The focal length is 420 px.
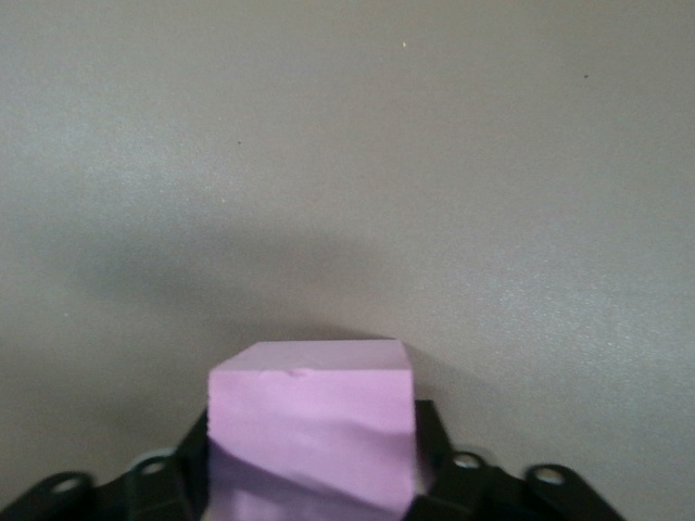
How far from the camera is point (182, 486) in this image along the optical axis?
0.342 ft

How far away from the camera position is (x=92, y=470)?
0.187 meters

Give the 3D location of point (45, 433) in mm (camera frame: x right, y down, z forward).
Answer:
(-139, 78, 189)

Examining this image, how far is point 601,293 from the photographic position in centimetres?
17.4

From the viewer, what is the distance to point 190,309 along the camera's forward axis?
18.6 centimetres

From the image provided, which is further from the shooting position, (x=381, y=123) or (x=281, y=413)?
(x=381, y=123)

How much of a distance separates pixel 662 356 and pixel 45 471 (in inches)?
10.74

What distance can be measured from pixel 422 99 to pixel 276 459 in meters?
0.152

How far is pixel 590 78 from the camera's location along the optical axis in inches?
7.00

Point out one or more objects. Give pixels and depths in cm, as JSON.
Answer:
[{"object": "light pink block", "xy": [313, 435], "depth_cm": 12.2}]

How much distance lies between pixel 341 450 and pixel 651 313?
14.1 centimetres

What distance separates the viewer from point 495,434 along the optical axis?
0.573 ft

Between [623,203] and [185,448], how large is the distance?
189 mm

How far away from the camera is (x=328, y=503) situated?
0.120 meters

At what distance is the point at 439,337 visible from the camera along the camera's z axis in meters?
0.178

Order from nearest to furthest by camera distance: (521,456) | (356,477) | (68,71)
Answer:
(356,477) → (521,456) → (68,71)

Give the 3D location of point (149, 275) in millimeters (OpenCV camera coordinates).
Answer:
(-91, 6, 189)
